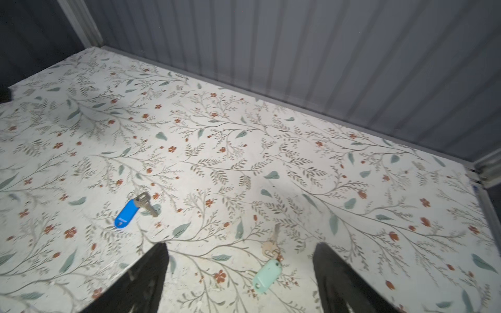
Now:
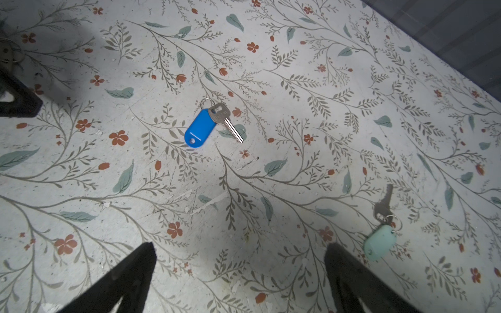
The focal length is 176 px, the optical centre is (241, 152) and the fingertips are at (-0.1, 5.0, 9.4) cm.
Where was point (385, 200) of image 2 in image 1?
[273, 238]
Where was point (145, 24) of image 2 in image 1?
[101, 154]
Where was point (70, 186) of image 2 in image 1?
[30, 274]
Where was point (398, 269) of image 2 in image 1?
[285, 298]
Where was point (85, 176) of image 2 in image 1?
[42, 265]
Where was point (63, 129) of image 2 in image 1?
[35, 234]
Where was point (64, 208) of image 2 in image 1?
[23, 291]
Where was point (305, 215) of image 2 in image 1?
[202, 263]
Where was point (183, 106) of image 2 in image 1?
[118, 201]
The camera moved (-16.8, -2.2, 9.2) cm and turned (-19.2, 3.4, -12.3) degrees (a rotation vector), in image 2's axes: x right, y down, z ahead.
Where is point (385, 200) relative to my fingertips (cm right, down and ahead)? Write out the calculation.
Same point in image 1: (273, 238)
Lens distortion: small
With the camera's turn undone = (273, 238) rotated by (19.2, -3.4, 12.3) degrees = (249, 176)
Parallax in x = 249 - 385 = -136 px
Pixels from centre = 249 - 241 = 8 px
Depth = (focal length * move right - pixels from centre * move ahead) / parallax = (176 * (-16.8) - 8 * 9.2) / (-136) = (-2956.8 - 73.6) / (-136) = -3030.4 / (-136) = 22.3 cm
Right of the camera: about 18.4 cm
Down from the camera: about 5.8 cm
Offset = (right, down, depth) - fingertips = (18.4, 5.8, 22.3) - (-0.1, 5.0, 9.4) = (18.5, 0.8, 12.9) cm
Between the fingers? no
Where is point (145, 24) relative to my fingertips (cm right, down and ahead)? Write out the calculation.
Same point in image 1: (101, 154)
Lens distortion: small
With the camera's turn undone = (101, 154) rotated by (19.2, -3.4, 12.3) degrees = (79, 55)
Parallax in x = 79 - 145 = -66 px
Pixels from centre = 79 - 241 = -162 px
Depth = (focal length * move right - pixels from centre * move ahead) / parallax = (176 * (-16.8) - (-162) * 9.2) / (-66) = (-2956.8 - (-1490.4)) / (-66) = -1466.4 / (-66) = 22.2 cm
Right of the camera: about -12.0 cm
Down from the camera: about -15.0 cm
Offset = (right, down, depth) - fingertips = (-12.0, -15.0, 22.2) - (-0.1, 5.0, 9.4) = (-11.9, -20.0, 12.8) cm
Between the fingers? no
